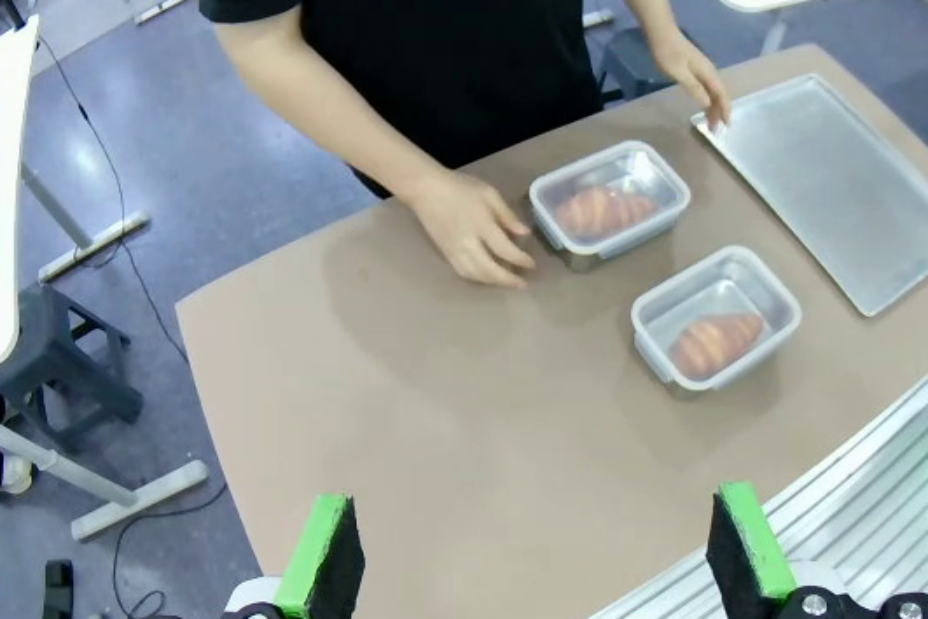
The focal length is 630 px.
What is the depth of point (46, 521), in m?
1.47
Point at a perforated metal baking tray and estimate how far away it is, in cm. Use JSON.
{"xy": [841, 187], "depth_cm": 88.6}
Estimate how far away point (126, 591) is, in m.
1.41
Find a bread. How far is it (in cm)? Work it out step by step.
Position in the image: (717, 338)
Edge pixels: (701, 316), (732, 363)
Size in pixels = sqrt((732 - 701)^2 + (363 - 316)^2) = 56 px
Actual size ≈ 6.8 cm
Distance from the camera = focal length * actual size / size in pixels = 630 * 6.8 / 56 = 76.5 cm
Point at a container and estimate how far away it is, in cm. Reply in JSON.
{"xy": [733, 280], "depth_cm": 78.6}
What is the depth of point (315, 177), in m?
2.02
